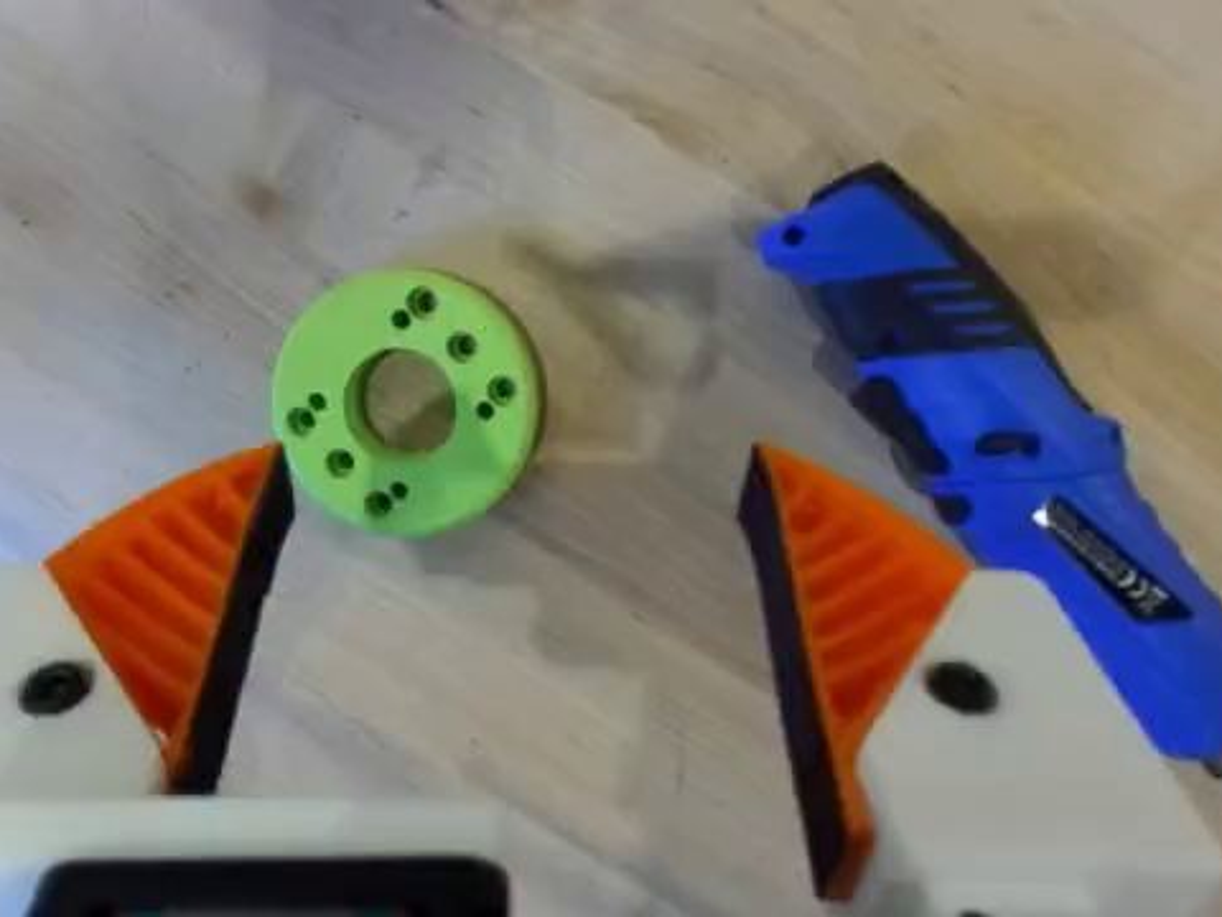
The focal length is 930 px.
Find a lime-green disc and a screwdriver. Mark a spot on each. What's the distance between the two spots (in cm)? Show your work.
Lime-green disc: pixel (408, 403), depth ≈ 32.3 cm
Screwdriver: pixel (1009, 462), depth ≈ 26.0 cm
Gap in the image plane ≈ 17.5 cm
Depth gap = 32.3 - 26.0 = 6.3 cm
Total distance = sqrt(gap in the image plane^2 + depth gap^2) = sqrt(17.5^2 + 6.3^2) = 18.6 cm
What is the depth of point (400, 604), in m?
0.34
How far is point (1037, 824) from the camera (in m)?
0.10
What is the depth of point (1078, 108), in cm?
28.3
